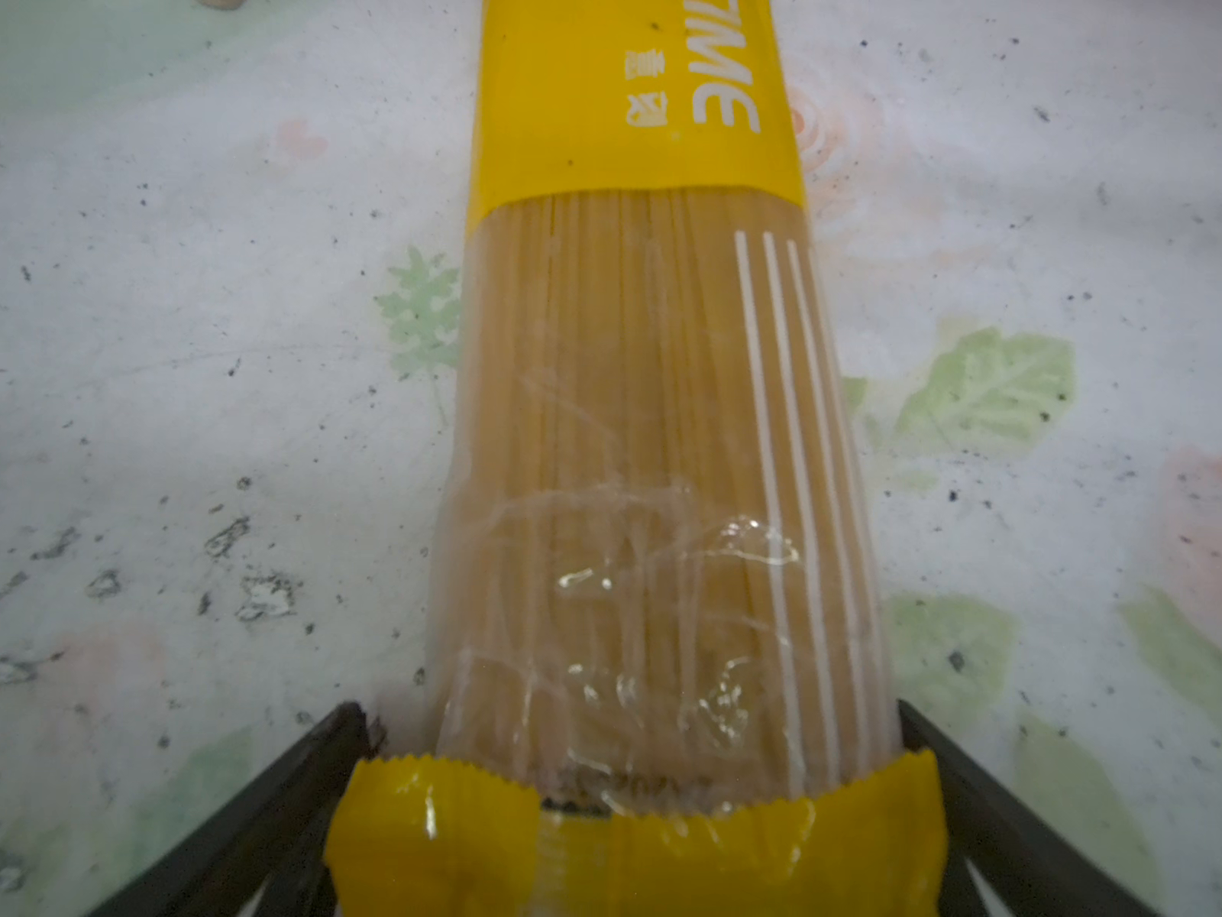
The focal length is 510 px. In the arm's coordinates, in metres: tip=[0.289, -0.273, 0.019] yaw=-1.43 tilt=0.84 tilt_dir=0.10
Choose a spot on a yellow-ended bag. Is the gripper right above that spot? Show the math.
Yellow-ended bag: at (647, 398)
Spot straight below the gripper: (620, 740)
Gap right in the image ≈ 0.003 m
Gap up in the image ≈ 0.051 m
Image right, in the arm's axes = (cos(yaw), sin(yaw)) = (cos(-1.43), sin(-1.43)) = (0.140, -0.990)
Image up, in the arm's axes = (-sin(yaw), cos(yaw)) = (0.990, 0.140)
Move = gap right · image right + gap up · image up = 0.003 · (0.140, -0.990) + 0.051 · (0.990, 0.140) = (0.051, 0.004) m
Target = tip + move = (0.289, -0.273) + (0.051, 0.004) = (0.340, -0.269) m
Distance to move = √(0.051² + 0.004²) = 0.051 m
Lined up (within 0.02 m)? 0.051 ≥ 0.02, so no
